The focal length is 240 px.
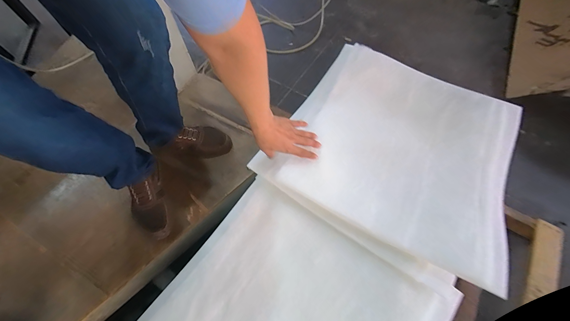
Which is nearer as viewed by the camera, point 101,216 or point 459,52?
point 101,216

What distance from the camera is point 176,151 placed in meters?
0.80

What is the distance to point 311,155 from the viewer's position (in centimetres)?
63.5

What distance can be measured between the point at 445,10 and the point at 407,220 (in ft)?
5.51

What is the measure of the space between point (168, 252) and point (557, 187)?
1.57m

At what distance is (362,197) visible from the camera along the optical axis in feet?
2.07

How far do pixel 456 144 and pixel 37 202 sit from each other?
1.29 m

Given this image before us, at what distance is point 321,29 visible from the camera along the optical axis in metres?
1.55

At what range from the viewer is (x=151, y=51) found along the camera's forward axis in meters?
0.46

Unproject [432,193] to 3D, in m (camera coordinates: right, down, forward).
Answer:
(0.391, 0.087, 0.632)

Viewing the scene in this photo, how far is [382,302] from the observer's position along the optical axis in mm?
588

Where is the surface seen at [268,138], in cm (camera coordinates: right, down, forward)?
(-3.8, -5.2, 56.1)

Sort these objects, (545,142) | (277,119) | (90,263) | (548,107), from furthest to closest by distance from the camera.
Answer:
(548,107), (545,142), (90,263), (277,119)

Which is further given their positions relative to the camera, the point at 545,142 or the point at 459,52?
the point at 459,52

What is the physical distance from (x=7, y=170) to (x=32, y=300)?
0.44 meters

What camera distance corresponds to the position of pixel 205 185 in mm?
772

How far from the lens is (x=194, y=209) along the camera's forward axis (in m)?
0.74

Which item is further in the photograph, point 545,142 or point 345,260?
point 545,142

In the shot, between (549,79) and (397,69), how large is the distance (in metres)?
0.88

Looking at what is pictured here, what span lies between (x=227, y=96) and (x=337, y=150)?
0.52 meters

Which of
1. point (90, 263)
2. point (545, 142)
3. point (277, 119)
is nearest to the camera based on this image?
point (277, 119)

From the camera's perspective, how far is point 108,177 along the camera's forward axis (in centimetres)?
63.0

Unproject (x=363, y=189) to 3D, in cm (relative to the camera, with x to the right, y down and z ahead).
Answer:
(21.2, 7.8, 64.6)
